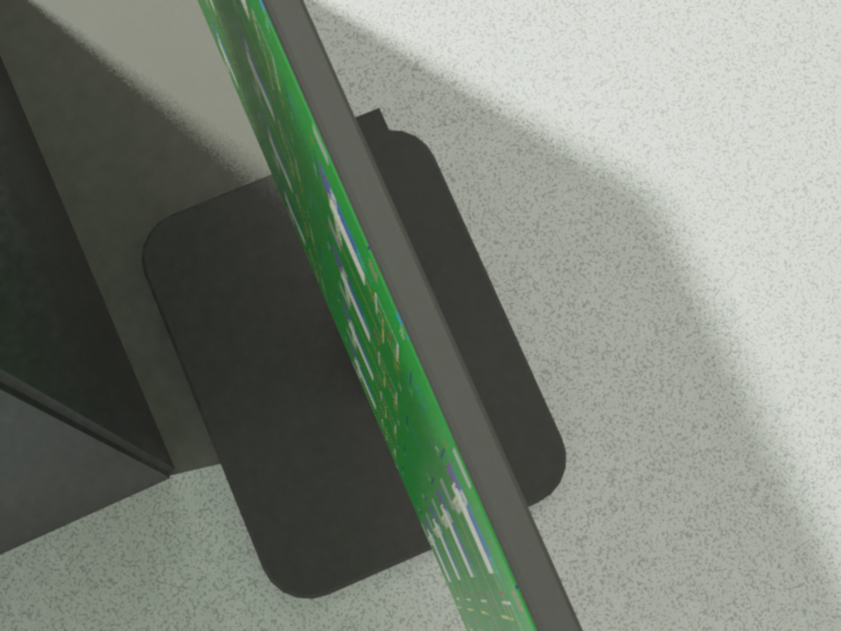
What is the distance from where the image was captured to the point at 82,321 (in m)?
0.60

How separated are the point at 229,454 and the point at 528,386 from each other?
16.1cm

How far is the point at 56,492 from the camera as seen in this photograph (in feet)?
1.95

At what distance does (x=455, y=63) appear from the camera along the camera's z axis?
2.474 feet

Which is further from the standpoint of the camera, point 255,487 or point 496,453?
point 255,487

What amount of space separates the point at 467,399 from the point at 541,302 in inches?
17.75

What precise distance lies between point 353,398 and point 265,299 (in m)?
0.07

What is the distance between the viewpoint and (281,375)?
0.70 metres

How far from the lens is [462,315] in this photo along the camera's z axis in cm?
71.4

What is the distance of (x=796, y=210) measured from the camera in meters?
0.74

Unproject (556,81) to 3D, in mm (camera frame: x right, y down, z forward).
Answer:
(77, -132, 753)

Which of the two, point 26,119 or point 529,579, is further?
point 26,119

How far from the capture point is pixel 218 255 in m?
0.72

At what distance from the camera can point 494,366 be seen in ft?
2.33

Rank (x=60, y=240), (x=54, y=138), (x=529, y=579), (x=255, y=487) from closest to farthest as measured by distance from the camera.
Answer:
(x=529, y=579), (x=60, y=240), (x=255, y=487), (x=54, y=138)

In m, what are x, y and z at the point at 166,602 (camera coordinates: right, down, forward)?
(-0.132, 0.148, 0.690)

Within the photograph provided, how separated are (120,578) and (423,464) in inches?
13.11
